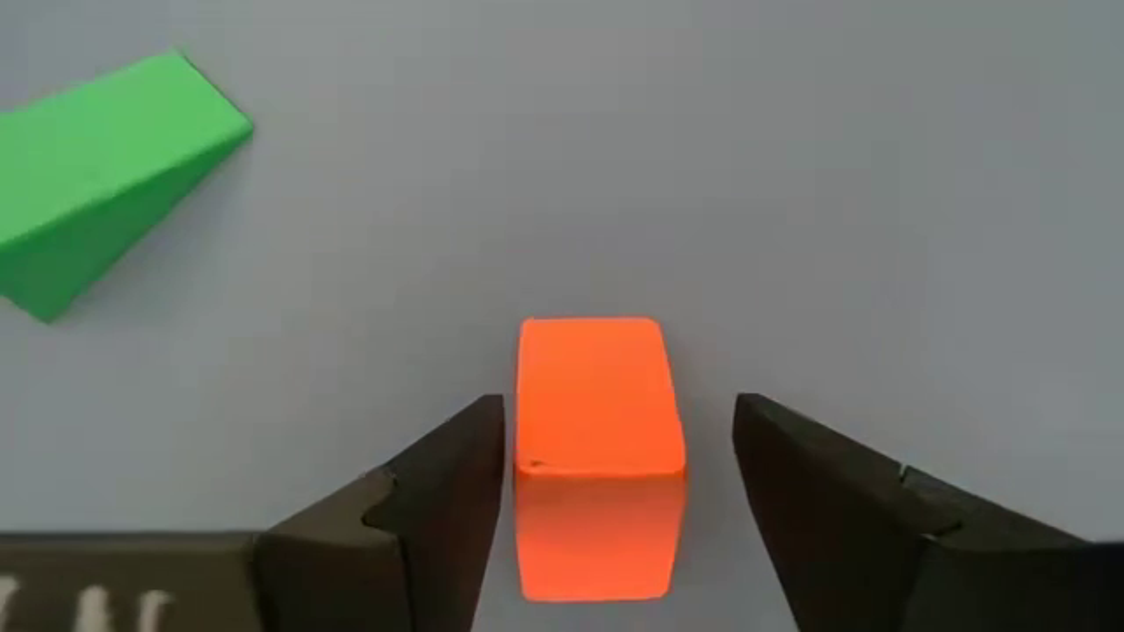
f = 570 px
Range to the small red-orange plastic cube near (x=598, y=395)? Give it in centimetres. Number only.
9.8
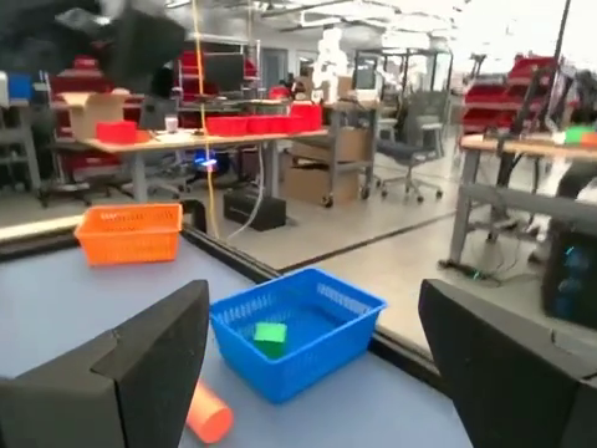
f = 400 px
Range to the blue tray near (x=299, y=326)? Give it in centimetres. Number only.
44.8
